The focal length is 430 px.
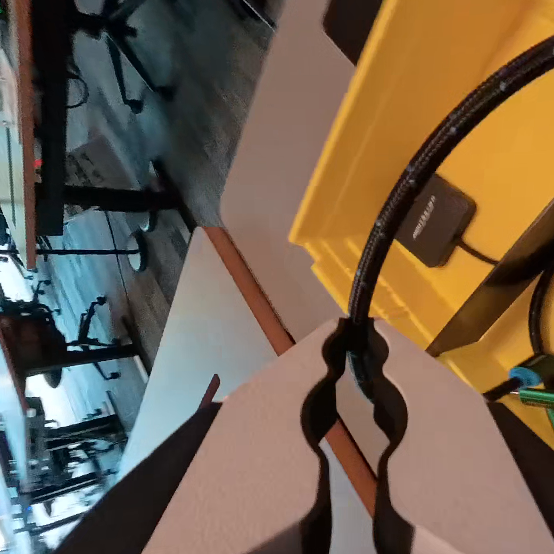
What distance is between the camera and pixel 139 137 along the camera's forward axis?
110.75 inches

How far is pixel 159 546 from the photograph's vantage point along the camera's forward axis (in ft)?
0.21

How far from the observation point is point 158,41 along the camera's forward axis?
2.46 metres

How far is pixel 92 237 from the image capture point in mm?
3779

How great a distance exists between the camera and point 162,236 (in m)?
2.73

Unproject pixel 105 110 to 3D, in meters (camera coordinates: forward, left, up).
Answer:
(3.204, 1.000, 0.950)

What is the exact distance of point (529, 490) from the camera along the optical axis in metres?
0.06

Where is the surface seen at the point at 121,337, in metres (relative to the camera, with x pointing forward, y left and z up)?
(3.559, 1.151, -0.533)

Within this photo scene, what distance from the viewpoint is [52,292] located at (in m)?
5.14

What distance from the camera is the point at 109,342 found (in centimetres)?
376.4

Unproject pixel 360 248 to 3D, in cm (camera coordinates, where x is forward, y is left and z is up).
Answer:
(37.3, -7.6, 2.0)

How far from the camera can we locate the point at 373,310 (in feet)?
1.04
